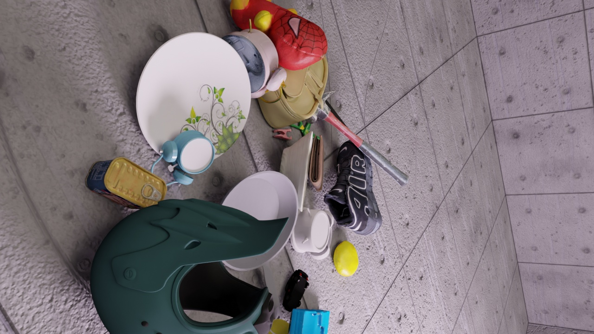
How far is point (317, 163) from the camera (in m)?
1.018
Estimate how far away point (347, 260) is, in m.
1.099
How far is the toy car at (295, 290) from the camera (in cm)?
94.4
